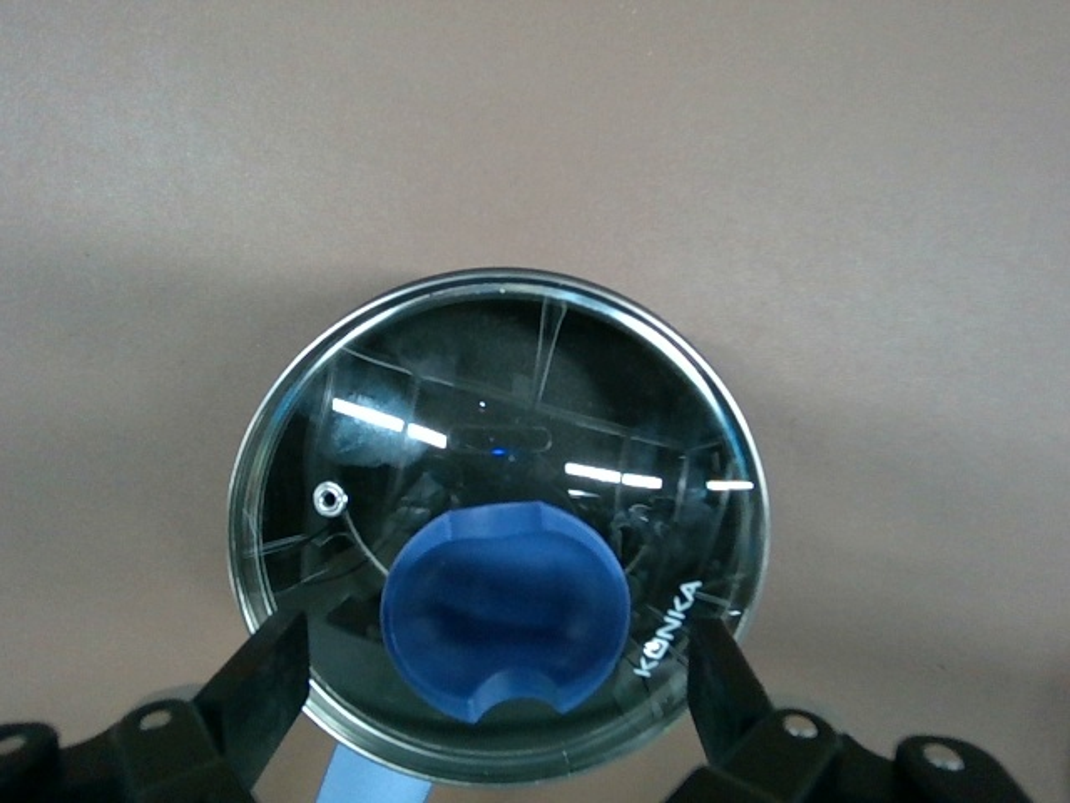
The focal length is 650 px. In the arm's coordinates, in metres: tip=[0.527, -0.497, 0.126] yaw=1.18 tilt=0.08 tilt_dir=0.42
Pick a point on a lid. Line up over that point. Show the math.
Lid: at (499, 485)
Spot straight below the gripper: (499, 651)
Error right in the image: about 0.000 m
Error up in the image: about 0.027 m
Image right, in the arm's axes = (cos(yaw), sin(yaw)) = (cos(1.18), sin(1.18)) = (0.381, 0.925)
Image up, in the arm's axes = (-sin(yaw), cos(yaw)) = (-0.925, 0.381)
Move = error right * image right + error up * image up = 0.000 * (0.381, 0.925) + 0.027 * (-0.925, 0.381) = (-0.025, 0.010) m
New position = tip + move = (0.527, -0.497) + (-0.025, 0.010) = (0.502, -0.487) m
Distance to move = sqrt((-0.025)^2 + 0.010^2) = 0.027 m
Already lined up (within 0.02 m)? 0.027 >= 0.02, so no
